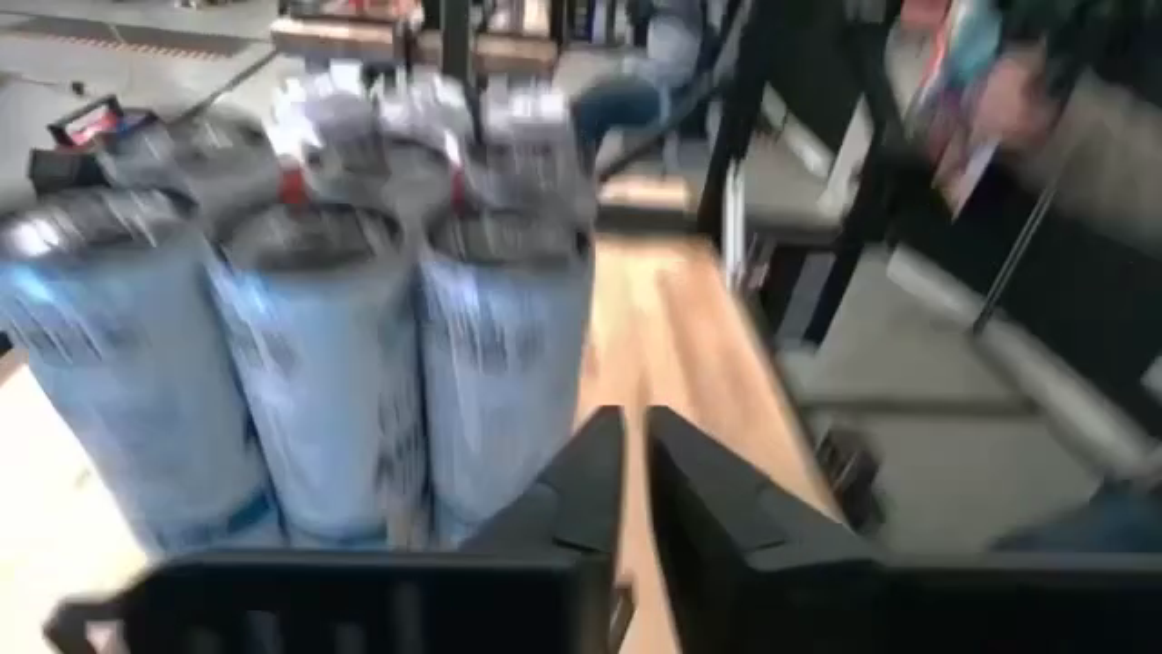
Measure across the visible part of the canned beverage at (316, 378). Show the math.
Actual span ~ 5.3 cm
Opposite edges: (243, 383), (415, 372)
Apparent span = sqrt((415 - 243)**2 + (383 - 372)**2) = 172 px
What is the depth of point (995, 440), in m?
1.845
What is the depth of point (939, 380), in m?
2.054
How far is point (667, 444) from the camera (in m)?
0.087
